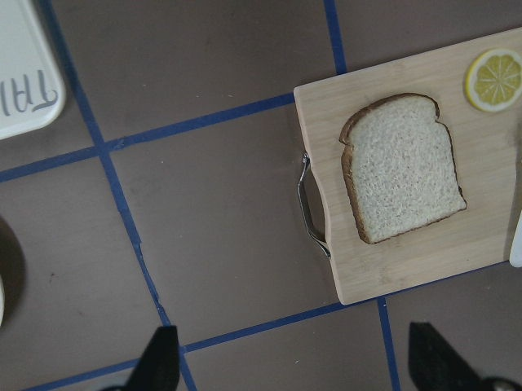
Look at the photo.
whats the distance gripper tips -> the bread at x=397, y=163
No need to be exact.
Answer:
about 25 cm
